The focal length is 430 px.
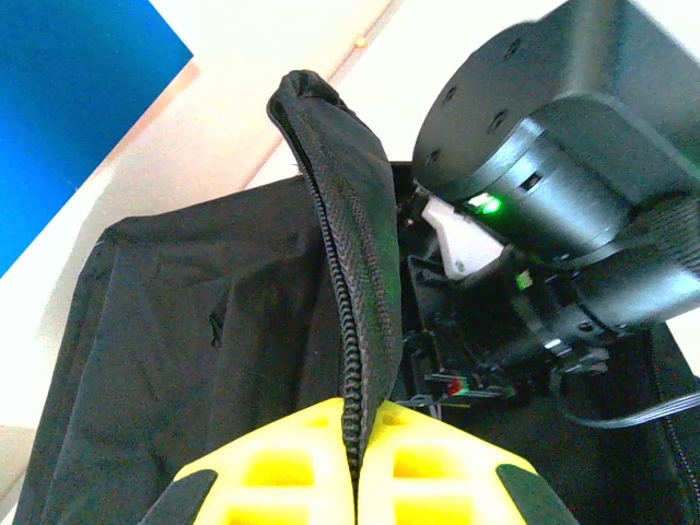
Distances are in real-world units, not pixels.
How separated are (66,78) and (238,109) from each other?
0.17 metres

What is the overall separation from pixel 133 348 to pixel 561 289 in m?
0.29

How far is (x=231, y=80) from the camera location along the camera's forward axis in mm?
449

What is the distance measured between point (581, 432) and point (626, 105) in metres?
0.19

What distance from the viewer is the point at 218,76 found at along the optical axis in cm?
43.7

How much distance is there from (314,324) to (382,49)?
375 mm

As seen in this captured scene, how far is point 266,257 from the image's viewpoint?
0.32 meters

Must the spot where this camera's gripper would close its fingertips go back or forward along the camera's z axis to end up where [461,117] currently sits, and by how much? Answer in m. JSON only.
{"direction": "forward", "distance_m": 0.039}

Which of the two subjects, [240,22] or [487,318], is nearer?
[487,318]

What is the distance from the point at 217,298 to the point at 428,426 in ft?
0.87

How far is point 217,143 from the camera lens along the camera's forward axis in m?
0.47

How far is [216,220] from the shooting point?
340 millimetres

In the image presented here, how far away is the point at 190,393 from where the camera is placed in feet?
0.97

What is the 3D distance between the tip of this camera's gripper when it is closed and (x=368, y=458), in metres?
0.03

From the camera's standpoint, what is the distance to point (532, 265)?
161 mm

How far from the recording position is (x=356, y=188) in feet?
0.32

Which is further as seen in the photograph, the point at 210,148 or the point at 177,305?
the point at 210,148

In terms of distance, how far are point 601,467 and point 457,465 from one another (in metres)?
0.20

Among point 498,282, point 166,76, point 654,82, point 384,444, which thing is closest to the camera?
point 384,444

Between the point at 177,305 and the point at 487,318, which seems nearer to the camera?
the point at 487,318

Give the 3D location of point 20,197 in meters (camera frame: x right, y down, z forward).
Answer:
(-0.275, -0.054, 0.354)

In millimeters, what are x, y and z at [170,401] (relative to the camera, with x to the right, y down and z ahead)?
(-126, 97, 297)

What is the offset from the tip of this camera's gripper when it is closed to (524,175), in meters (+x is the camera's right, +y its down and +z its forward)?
(0.043, -0.057, 0.016)

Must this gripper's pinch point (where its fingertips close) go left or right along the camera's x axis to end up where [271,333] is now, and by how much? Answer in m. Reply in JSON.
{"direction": "left", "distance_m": 0.055}

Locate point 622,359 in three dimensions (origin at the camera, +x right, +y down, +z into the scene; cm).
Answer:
(14.3, 5.1, 22.3)

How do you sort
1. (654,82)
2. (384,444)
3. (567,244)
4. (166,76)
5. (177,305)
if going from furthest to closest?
(166,76) > (177,305) > (567,244) > (654,82) > (384,444)

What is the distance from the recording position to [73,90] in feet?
1.15
